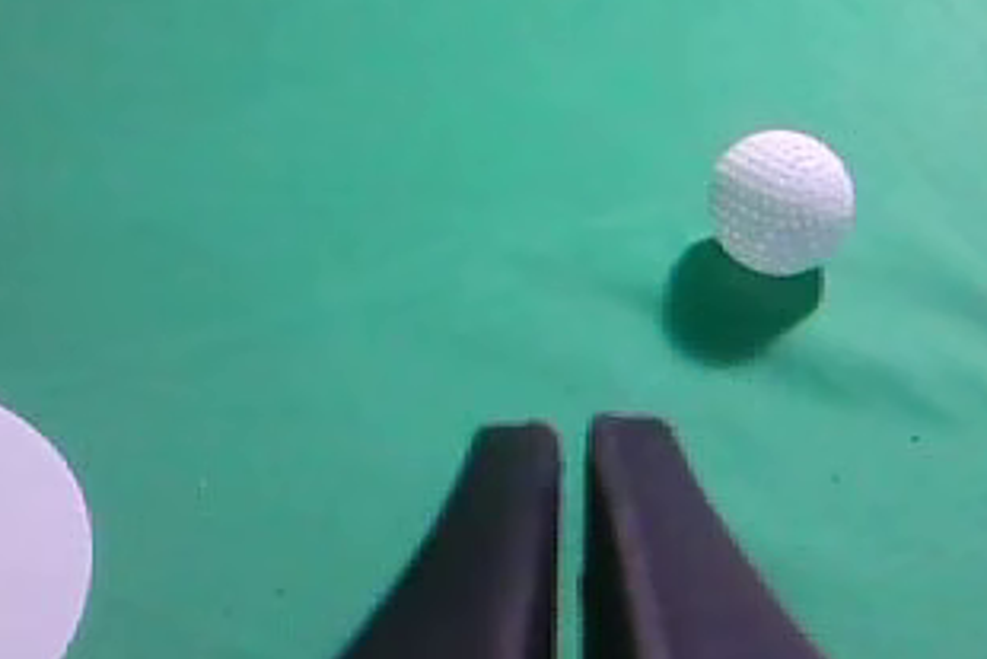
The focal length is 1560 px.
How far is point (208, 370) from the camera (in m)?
0.42
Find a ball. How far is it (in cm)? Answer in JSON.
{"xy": [781, 198], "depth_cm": 41.6}
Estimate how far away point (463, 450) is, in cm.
40.1
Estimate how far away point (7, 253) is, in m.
0.46
